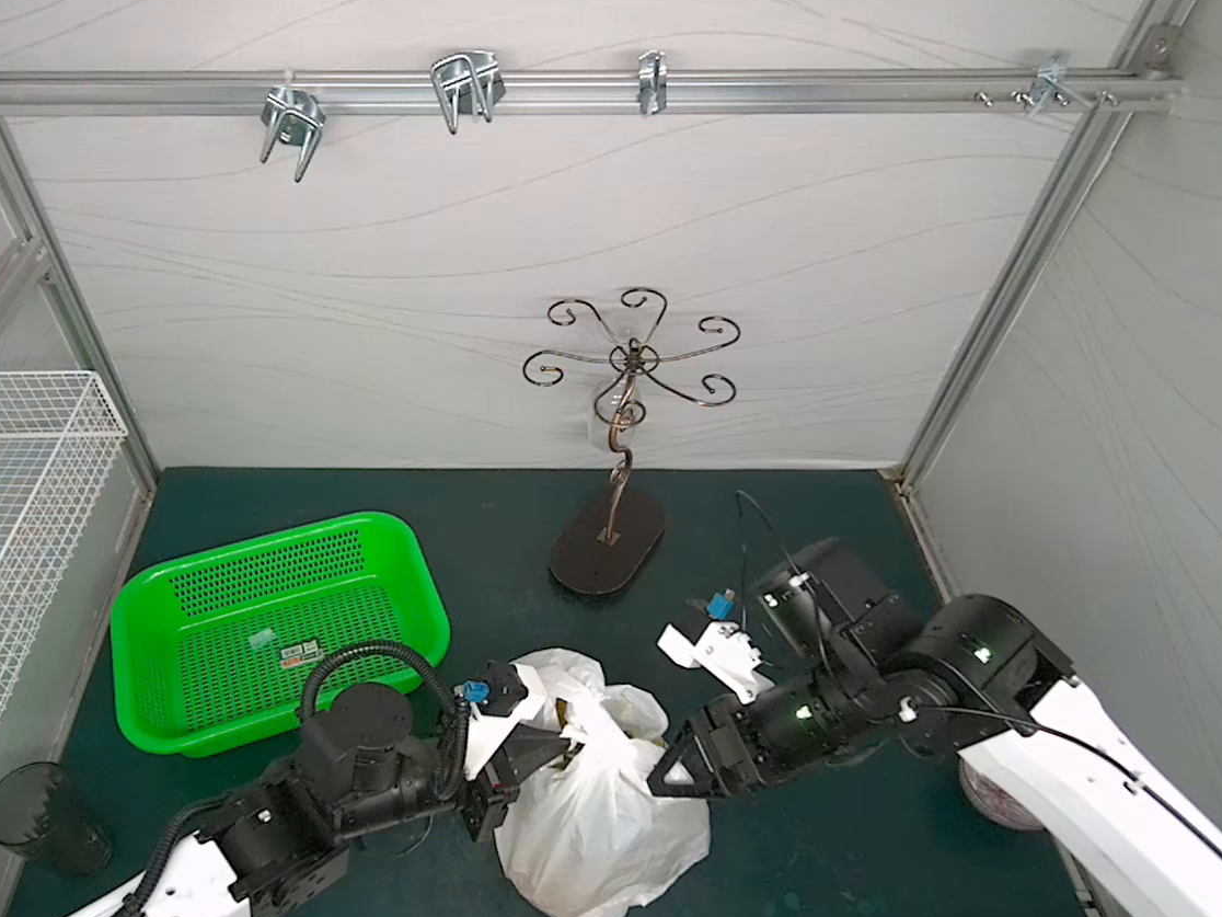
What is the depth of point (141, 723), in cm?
87.7
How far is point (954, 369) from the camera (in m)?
1.121
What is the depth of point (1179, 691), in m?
0.784
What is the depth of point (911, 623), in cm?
51.0
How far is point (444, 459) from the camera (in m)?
1.248
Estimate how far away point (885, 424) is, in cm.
120.9
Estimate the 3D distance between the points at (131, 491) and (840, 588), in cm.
108.0
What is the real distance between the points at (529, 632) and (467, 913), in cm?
35.7
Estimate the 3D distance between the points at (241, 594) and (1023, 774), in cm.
88.7
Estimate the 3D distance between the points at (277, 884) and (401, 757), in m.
0.112
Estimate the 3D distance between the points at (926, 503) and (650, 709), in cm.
79.1
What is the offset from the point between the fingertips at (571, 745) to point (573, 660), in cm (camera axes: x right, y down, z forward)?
0.7, -6.5, 5.4
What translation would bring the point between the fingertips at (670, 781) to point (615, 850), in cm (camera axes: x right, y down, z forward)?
-3.8, 7.0, 4.1
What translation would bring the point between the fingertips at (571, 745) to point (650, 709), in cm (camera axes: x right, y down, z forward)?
7.7, -2.0, 5.1
